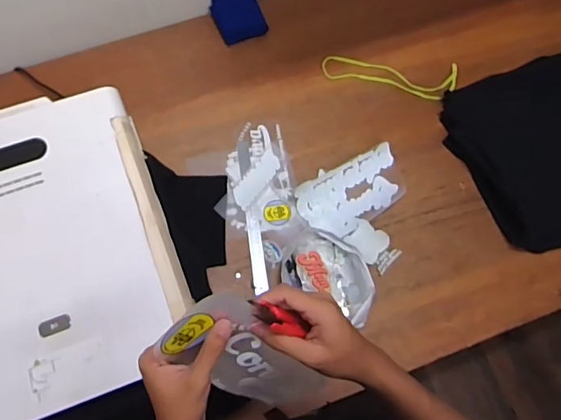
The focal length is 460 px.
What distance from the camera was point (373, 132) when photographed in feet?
3.414

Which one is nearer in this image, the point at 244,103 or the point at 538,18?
the point at 244,103

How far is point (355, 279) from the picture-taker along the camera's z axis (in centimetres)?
89.0

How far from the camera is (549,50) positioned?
124.4 centimetres

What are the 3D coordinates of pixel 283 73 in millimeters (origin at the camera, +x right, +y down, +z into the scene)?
(4, -315, 1060)

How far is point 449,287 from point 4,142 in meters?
0.886

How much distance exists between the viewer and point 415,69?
3.916 ft

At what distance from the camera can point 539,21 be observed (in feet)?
4.103

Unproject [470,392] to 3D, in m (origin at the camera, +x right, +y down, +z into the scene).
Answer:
(0.654, 0.637, 1.648)

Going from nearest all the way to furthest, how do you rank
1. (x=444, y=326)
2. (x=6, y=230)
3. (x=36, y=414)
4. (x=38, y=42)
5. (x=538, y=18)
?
(x=36, y=414), (x=6, y=230), (x=444, y=326), (x=38, y=42), (x=538, y=18)

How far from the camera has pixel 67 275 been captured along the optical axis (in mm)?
687

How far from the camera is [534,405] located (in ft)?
5.537

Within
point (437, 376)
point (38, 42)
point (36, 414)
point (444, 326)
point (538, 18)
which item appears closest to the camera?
point (36, 414)

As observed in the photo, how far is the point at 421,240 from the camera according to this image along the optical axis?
0.973 meters

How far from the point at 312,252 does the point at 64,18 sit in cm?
73.9

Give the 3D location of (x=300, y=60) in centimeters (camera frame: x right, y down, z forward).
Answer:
(4.3, -35.0, 108.1)

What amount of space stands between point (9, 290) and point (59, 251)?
0.308ft

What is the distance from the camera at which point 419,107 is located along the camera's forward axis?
1.058 metres

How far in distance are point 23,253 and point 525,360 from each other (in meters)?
1.759

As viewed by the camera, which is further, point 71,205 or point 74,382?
point 71,205

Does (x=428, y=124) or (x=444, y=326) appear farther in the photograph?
(x=428, y=124)

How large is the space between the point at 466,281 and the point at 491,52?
2.089 feet

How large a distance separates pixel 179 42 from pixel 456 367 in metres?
1.432
